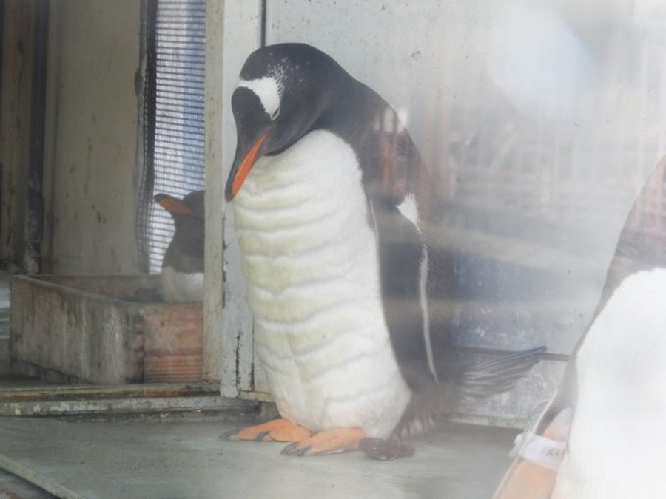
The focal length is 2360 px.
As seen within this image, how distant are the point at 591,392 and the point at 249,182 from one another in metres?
1.48

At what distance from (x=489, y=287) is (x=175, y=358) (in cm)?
104

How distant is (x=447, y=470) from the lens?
4.11m

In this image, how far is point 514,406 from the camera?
15.0ft

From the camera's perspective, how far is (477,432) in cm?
466

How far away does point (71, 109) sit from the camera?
8.06m

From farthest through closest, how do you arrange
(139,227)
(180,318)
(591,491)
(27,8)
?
(27,8)
(139,227)
(180,318)
(591,491)

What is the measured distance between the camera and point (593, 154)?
4.27 m

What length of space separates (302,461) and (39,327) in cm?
232

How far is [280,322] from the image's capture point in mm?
4270

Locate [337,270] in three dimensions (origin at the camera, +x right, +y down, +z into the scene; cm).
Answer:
(1, 4, 416)

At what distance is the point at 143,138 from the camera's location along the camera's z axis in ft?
23.0

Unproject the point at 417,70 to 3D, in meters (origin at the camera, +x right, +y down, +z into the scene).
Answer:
(0.17, -0.36, 4.71)

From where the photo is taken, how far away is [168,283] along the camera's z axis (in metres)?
5.95

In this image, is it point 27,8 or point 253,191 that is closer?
point 253,191

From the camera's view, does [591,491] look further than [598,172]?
No

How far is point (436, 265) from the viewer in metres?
4.37

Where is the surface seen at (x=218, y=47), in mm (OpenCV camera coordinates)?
(-245, -433, 5050)

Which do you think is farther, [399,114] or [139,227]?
[139,227]

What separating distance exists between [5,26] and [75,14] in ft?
5.30

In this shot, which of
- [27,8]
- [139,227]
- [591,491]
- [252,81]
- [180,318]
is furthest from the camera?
[27,8]

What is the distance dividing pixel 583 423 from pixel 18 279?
3977mm

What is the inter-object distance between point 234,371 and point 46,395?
420 millimetres
